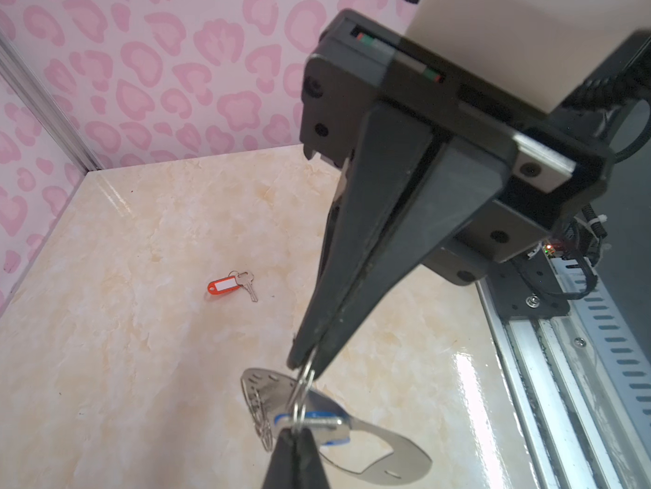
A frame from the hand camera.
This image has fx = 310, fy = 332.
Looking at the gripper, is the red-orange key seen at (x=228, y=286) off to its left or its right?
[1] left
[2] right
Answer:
[1]
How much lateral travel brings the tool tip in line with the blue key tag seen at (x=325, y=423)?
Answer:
right by 1.1 centimeters
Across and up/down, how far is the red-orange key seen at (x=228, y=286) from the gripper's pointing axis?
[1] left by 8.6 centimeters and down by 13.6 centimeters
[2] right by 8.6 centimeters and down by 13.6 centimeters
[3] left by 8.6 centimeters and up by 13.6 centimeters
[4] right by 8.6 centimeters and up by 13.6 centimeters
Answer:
[1]
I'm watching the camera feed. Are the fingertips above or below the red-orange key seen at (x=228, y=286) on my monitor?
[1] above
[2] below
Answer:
[2]
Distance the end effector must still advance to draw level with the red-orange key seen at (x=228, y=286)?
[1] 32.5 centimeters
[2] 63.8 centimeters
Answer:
[1]
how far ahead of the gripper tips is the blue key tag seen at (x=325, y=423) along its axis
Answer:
0.7 centimeters
